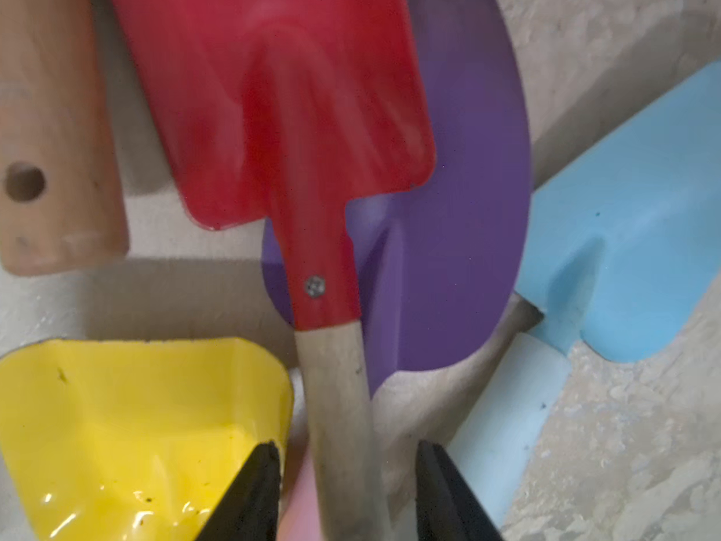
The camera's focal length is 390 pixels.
(1) Need the farther of the spot at pixel (112, 468) and the red shovel at (268, 54) from the camera.
Solution: It's the spot at pixel (112, 468).
(2) Need depth of the spot at pixel (44, 33) from the camera.
Solution: About 7.6 centimeters.
(3) How far back from the lens is the spot at pixel (315, 359)?
Solution: It's roughly 9.3 centimeters from the lens.
(4) I want to know how far the spot at pixel (520, 55) is from the camera.
Solution: It's roughly 11.6 centimeters from the lens.
(5) Of the two, the spot at pixel (640, 479) and the spot at pixel (248, 388), which is closest to the camera?
Solution: The spot at pixel (248, 388) is closest.
(6) I need the actual distance from the spot at pixel (315, 359) to the red shovel at (268, 54), not the on-screen one.
Solution: The distance is about 6.7 centimeters.
